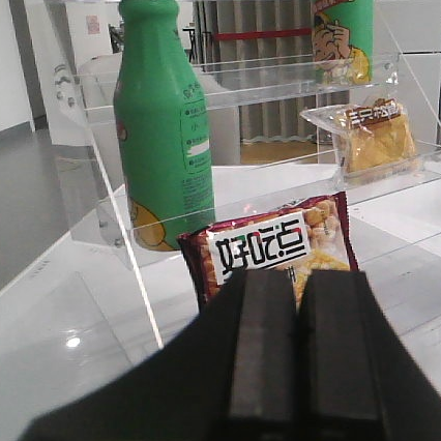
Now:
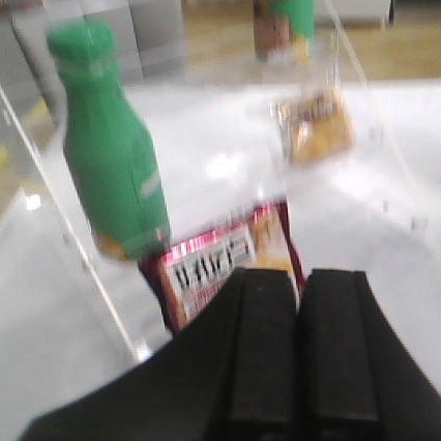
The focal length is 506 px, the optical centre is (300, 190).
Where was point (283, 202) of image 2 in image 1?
[342, 194]
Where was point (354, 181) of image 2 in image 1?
[417, 232]
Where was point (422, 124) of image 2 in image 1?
out of view
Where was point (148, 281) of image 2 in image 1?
[185, 254]
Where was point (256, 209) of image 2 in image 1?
[312, 198]
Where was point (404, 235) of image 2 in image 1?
out of view
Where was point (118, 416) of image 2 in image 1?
on the gripper
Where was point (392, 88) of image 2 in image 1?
out of view
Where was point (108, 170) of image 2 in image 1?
[156, 117]
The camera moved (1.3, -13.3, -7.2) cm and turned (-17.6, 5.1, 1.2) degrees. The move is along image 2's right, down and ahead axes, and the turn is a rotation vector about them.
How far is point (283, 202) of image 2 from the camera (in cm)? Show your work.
In image 1: (342, 194)
Lens distortion: small
Without the rotation = (342, 194) rotated by (17.6, -5.1, -1.2) degrees = (296, 34)
Parallax in y = 34 - 202 = -168 px
Pixels from centre = 34 - 190 = -156 px
Depth = (focal length · move down - pixels from centre · move ahead) / parallax = (506 · (-13.3) - (-156) · (-7.2)) / (-168) = (-6729.8 - 1123.2) / (-168) = -7853 / (-168) = 46.7 cm
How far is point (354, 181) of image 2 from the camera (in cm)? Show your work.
In image 1: (417, 232)
Lens distortion: small
Without the rotation = (417, 232) rotated by (17.6, -5.1, -1.2) degrees = (371, 73)
Parallax in y = 73 - 181 = -108 px
Pixels from centre = 73 - 190 = -117 px
Depth = (focal length · move down - pixels from centre · move ahead) / parallax = (506 · (-13.3) - (-117) · (-7.2)) / (-108) = (-6729.8 - 842.4) / (-108) = -7572.2 / (-108) = 70.1 cm
